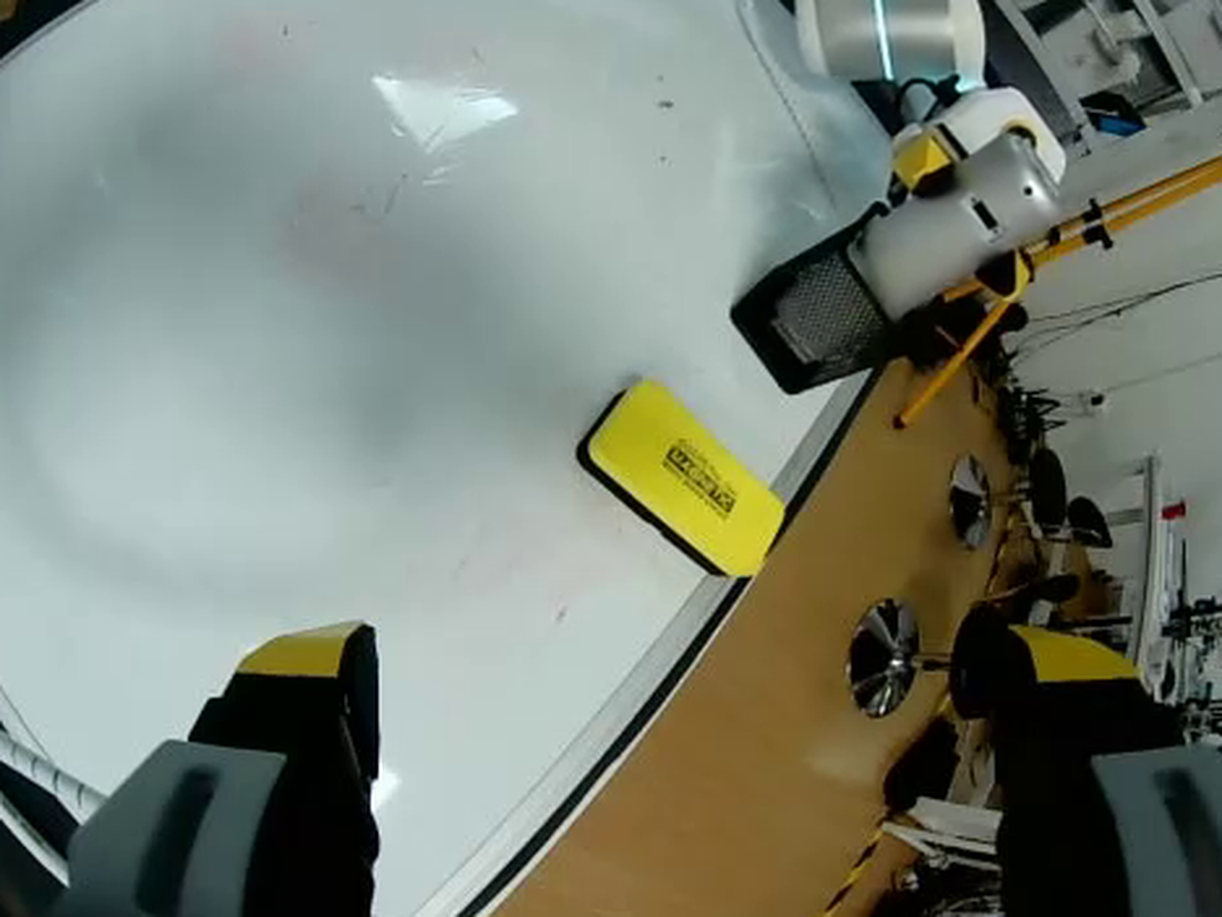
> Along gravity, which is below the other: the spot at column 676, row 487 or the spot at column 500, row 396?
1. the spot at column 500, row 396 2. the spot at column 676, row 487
1. the spot at column 500, row 396
